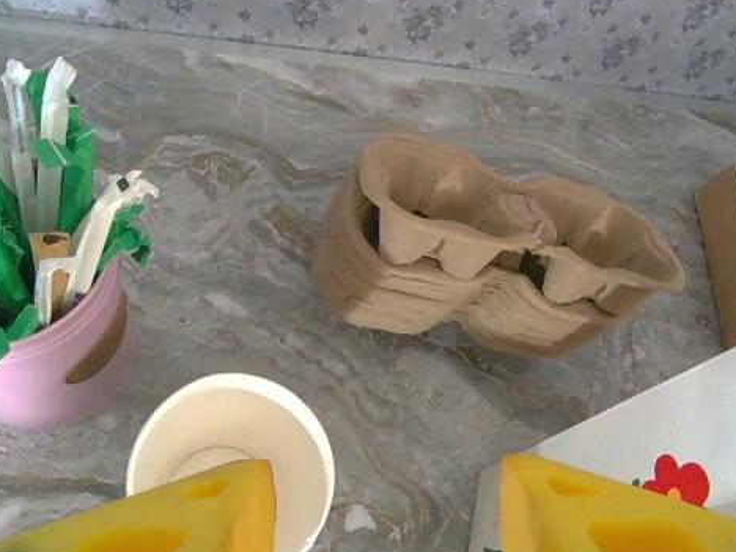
You're trying to reach the pink cup located at column 22, row 354. Move left or right? Answer in JSON.
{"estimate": "left"}

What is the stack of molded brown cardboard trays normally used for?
They are used for carrying drink cups.

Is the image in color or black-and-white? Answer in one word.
Color

How far ahead of the fingertips, in the direction they point, is the pink cup located at column 22, row 354? [cm] Answer in JSON.
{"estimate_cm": 16.1}

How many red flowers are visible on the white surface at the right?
One flower

